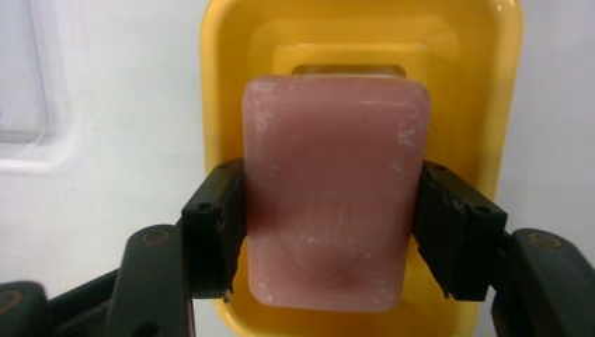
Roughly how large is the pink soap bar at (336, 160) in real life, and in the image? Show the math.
Real span ≈ 6.5 cm
Edge pixels: (336, 76), (336, 309)
Span in the image = 309 − 76 = 233 px
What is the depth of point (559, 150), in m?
0.118
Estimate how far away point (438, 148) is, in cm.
11.4
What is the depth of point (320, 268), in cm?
8.5
